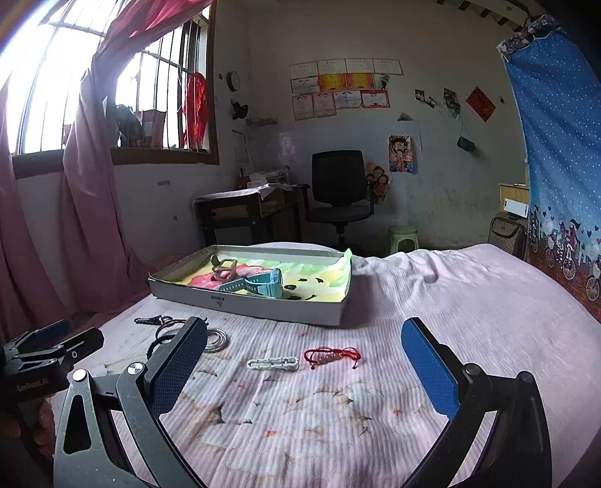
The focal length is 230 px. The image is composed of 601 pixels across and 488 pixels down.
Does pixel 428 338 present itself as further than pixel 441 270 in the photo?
No

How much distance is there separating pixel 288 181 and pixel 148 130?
4.680 feet

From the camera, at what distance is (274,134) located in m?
2.078

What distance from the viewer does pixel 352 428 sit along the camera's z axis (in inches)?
5.70

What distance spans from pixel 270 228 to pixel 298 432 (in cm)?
212.3

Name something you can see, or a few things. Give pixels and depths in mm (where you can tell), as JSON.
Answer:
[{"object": "red string bracelet", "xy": [331, 355]}, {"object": "tan watch", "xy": [224, 267], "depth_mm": 429}, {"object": "blue watch", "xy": [259, 283]}, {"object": "green stool", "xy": [403, 235], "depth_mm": 1744}, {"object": "flat white box", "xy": [263, 304], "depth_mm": 309}, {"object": "office chair", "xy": [340, 195], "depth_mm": 1915}]

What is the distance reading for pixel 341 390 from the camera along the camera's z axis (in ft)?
0.631

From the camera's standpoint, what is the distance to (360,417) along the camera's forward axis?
159mm

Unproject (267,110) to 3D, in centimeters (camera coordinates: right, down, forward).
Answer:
(-35.5, -145.9, 201.3)

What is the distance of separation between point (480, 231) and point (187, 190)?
2.748m

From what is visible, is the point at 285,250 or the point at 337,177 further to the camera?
the point at 337,177

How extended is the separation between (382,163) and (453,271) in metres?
1.830

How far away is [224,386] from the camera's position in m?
0.194

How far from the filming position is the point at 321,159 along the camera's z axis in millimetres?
1909

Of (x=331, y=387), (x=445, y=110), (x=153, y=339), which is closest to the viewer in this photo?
(x=331, y=387)

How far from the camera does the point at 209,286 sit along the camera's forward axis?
415mm

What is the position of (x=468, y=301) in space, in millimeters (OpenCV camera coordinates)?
(296, 87, 327)

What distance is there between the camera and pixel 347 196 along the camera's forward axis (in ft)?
6.248
